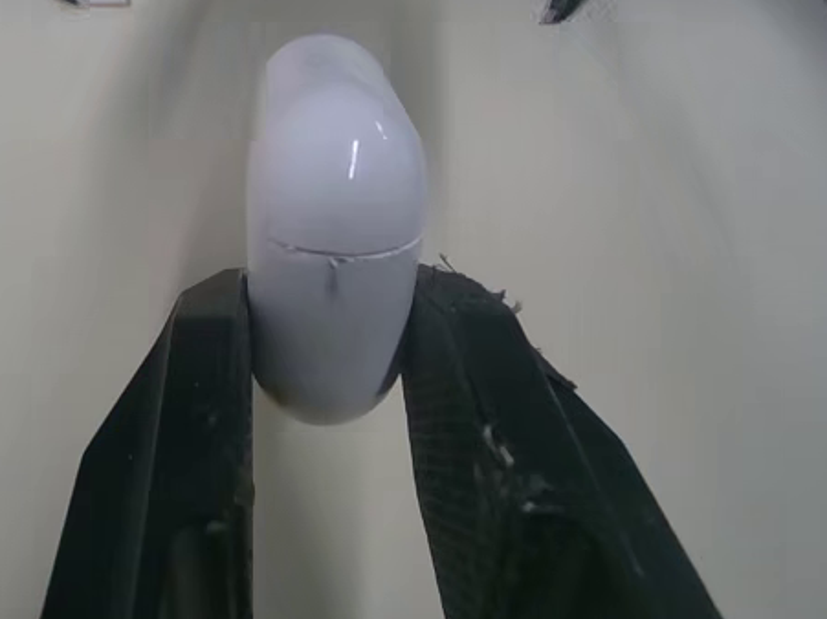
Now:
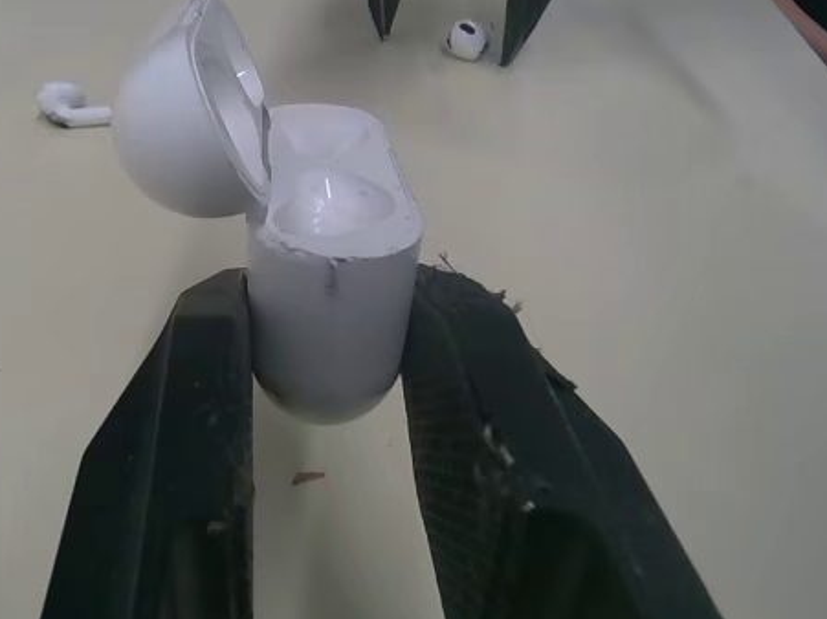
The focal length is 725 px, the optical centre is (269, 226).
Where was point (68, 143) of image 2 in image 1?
[79, 24]
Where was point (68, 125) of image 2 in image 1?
[80, 2]
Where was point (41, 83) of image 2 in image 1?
out of view
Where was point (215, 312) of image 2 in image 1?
on the gripper
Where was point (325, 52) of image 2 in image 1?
out of view
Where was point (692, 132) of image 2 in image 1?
[729, 49]
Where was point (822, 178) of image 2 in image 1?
out of view
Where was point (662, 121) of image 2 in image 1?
[699, 36]
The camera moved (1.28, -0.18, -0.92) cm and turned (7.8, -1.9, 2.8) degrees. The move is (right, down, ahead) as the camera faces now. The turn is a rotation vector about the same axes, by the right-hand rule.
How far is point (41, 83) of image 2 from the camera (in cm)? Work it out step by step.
In image 1: out of view, so can't triangulate
Estimated depth ≈ 29.8 cm
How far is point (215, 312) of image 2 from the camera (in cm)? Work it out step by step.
In image 1: it moves with the camera, so can't triangulate
Estimated depth ≈ 8.0 cm
